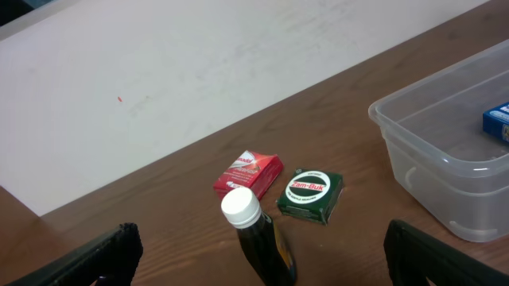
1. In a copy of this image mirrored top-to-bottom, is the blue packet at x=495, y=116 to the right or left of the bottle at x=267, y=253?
Right
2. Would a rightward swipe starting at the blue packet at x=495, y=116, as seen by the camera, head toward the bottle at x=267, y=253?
No
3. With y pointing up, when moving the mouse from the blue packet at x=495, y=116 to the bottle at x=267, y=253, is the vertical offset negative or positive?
Negative
